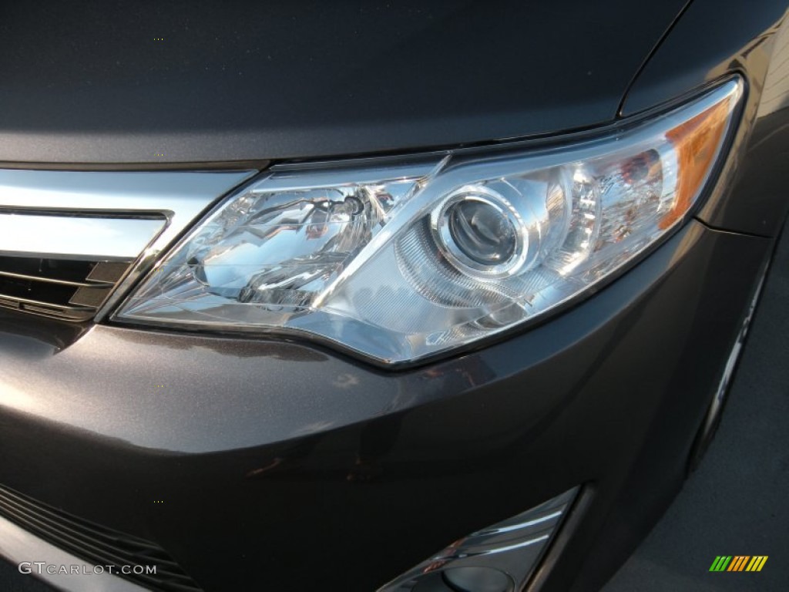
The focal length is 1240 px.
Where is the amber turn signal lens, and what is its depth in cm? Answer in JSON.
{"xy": [696, 156], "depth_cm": 122.4}
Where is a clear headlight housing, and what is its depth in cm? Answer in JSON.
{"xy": [433, 236], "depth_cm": 120.5}
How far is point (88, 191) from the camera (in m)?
1.251
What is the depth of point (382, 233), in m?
1.204
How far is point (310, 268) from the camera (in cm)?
122.1
